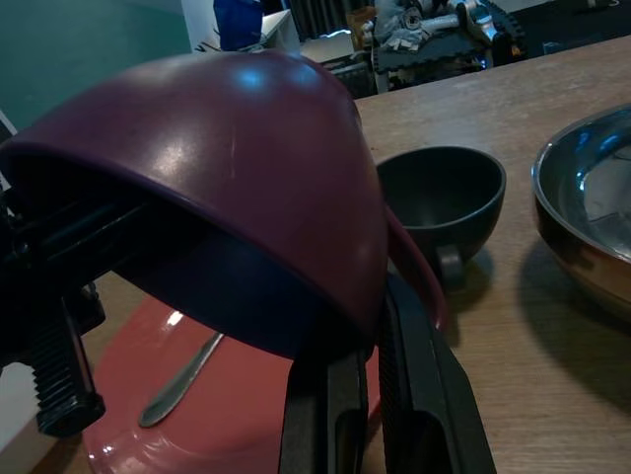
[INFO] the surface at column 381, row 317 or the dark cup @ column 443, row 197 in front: the surface at column 381, row 317
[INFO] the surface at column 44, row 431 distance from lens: 82mm
